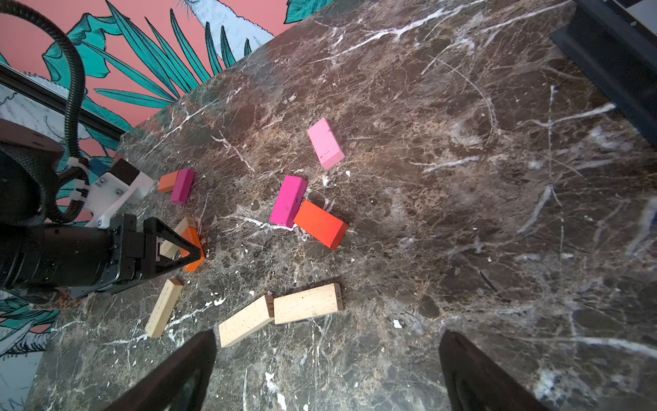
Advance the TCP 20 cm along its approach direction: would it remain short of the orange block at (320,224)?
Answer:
nope
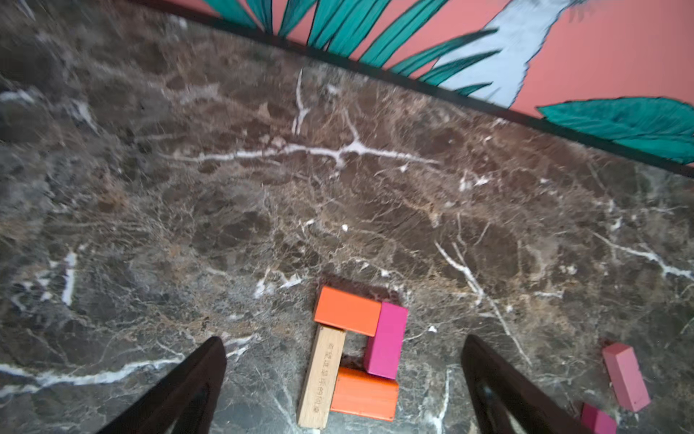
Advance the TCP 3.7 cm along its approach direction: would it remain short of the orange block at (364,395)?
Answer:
yep
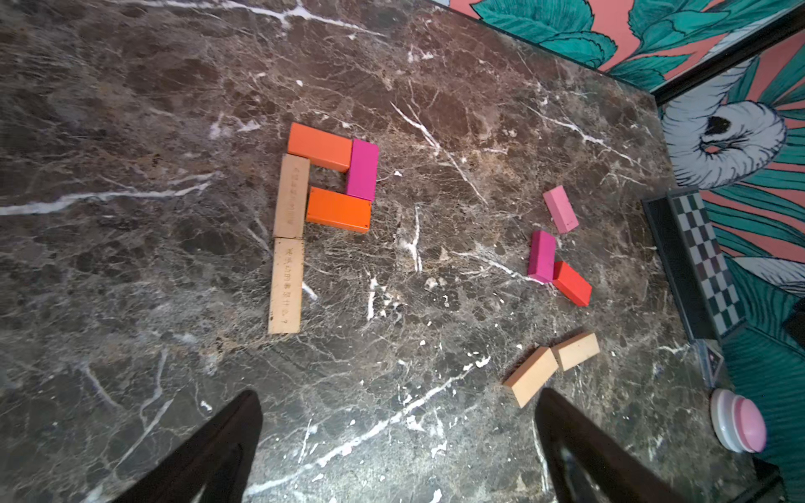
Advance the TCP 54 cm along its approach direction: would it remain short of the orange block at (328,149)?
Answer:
nope
